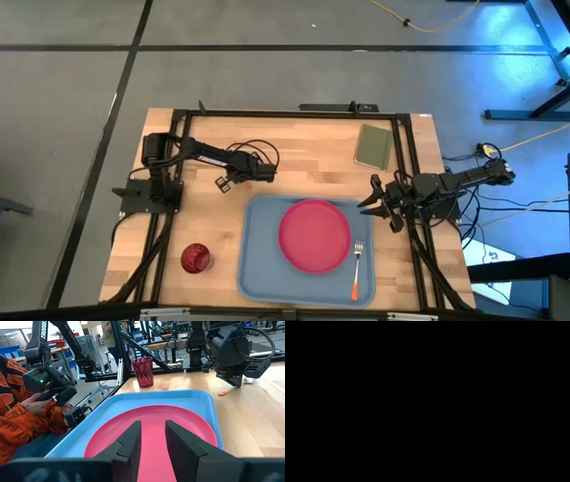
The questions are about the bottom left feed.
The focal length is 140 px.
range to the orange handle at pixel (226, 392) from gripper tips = 42 centimeters.
